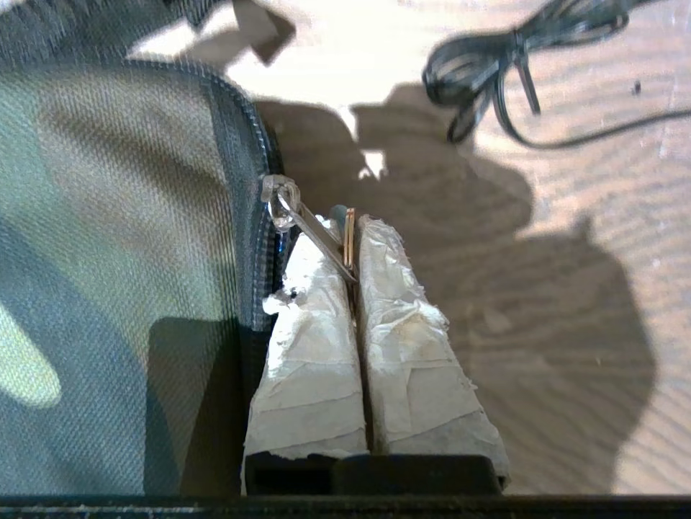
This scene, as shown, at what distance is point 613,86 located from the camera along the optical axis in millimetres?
262

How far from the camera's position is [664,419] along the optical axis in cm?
31.1

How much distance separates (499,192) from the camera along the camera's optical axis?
275mm

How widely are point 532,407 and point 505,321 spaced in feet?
0.21

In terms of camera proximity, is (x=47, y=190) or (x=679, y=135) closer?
(x=47, y=190)

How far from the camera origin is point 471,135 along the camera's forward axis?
0.27 metres

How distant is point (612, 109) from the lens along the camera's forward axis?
265 millimetres

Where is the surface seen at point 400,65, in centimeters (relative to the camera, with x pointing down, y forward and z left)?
(-10.6, 25.5, -2.9)

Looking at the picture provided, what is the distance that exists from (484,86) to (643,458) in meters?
0.26

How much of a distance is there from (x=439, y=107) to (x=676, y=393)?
0.24m

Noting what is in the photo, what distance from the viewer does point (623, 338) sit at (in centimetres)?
29.8

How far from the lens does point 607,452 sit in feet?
1.04

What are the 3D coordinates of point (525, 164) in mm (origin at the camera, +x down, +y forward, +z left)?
(-54, 271, -101)

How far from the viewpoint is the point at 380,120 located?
0.861 ft

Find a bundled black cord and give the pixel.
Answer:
[485, 71]
